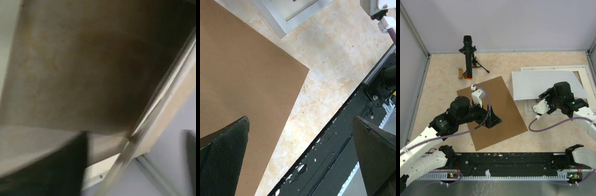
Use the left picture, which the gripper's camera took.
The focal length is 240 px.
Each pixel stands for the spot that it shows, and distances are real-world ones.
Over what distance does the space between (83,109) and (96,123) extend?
55 mm

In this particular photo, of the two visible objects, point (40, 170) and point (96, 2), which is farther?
point (96, 2)

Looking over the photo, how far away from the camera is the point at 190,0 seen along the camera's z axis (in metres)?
0.304

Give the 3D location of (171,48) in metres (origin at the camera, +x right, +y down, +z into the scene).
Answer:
(0.111, -0.075, 0.356)

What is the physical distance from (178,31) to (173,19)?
29 millimetres

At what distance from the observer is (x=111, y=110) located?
38.0cm

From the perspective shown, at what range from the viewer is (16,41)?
0.210 m

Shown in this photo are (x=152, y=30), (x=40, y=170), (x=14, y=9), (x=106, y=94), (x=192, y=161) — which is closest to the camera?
(x=40, y=170)

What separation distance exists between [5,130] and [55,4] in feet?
0.465

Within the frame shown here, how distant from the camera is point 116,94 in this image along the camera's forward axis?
1.164 feet

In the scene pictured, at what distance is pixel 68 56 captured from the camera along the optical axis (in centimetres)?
25.3

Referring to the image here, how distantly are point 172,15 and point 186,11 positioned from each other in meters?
0.029

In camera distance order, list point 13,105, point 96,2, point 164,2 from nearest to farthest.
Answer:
point 96,2, point 13,105, point 164,2

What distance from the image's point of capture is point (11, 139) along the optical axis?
289 millimetres

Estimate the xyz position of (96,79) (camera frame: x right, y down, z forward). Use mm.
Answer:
(0, -23, 305)

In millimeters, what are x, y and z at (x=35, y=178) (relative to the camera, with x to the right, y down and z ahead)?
(-20, 26, 82)

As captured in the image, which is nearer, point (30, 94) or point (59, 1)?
point (59, 1)

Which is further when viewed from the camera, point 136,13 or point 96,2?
point 136,13

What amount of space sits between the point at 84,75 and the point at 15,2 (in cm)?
12.3

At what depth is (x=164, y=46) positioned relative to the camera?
342 millimetres

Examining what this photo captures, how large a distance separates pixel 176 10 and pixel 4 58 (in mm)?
215

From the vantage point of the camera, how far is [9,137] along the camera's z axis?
0.937ft

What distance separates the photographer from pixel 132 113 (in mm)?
429
